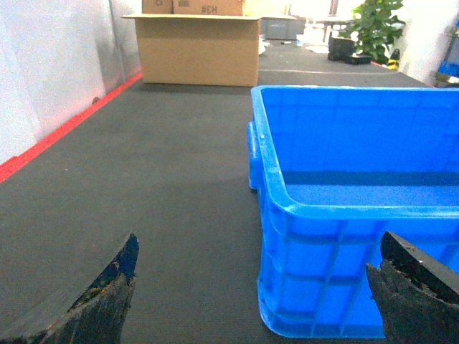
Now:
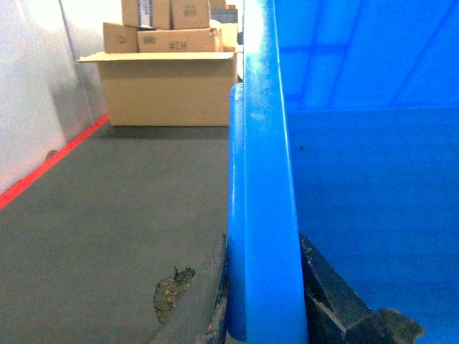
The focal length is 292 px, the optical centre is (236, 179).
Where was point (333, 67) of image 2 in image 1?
out of view
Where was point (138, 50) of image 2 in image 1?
[172, 12]
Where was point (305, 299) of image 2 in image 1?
on the gripper
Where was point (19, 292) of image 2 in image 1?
[107, 174]
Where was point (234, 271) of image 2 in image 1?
on the gripper
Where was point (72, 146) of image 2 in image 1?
[114, 94]
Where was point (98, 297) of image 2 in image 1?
[169, 178]
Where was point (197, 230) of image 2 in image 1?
[237, 147]
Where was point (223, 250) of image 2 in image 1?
on the gripper
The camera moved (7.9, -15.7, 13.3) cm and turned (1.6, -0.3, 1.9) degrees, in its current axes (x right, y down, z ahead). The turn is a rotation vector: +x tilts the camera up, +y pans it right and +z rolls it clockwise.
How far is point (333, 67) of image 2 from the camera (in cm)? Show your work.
Same point in image 1: out of view, so can't triangulate
Depth by eye ≈ 24.7 cm
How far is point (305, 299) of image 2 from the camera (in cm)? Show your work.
Same point in image 1: it moves with the camera, so can't triangulate
Depth by eye ≈ 7.7 cm
